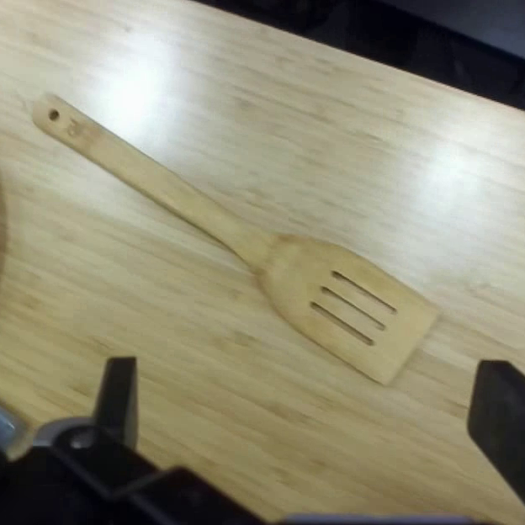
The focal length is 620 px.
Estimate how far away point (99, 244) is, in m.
0.431
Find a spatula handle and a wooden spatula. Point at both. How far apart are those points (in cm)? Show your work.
Spatula handle: at (61, 120), depth ≈ 43.1 cm
Wooden spatula: at (346, 304), depth ≈ 39.3 cm
Gap across the image ≈ 22.9 cm
Depth gap = 43.1 - 39.3 = 3.8 cm
Total distance = √(gap across the image² + depth gap²) = √(22.9² + 3.8²) = 23.2 cm
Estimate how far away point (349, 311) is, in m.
0.392
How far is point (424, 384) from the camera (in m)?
0.387
